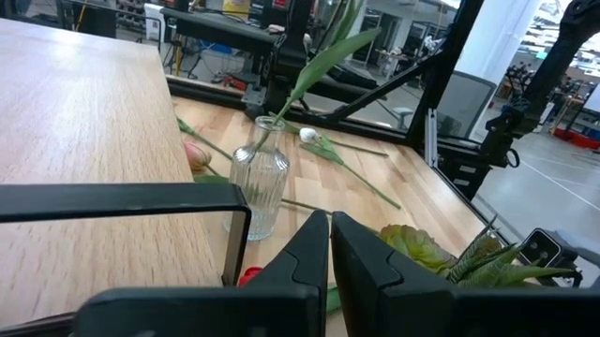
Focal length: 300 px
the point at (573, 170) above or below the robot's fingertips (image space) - Above.
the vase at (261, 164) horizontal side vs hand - Left.
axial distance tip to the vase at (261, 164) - 0.211 m.
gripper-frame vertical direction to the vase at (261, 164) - Down.
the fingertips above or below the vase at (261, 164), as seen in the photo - Below.
